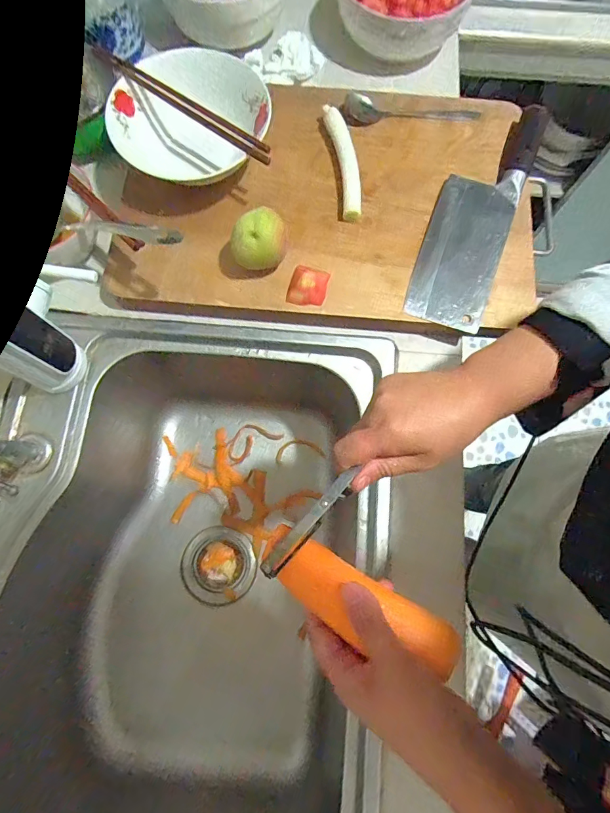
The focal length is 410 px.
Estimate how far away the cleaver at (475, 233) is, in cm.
46.9
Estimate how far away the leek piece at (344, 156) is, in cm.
47.4
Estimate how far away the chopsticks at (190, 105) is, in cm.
43.7
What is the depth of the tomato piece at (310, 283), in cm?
44.3
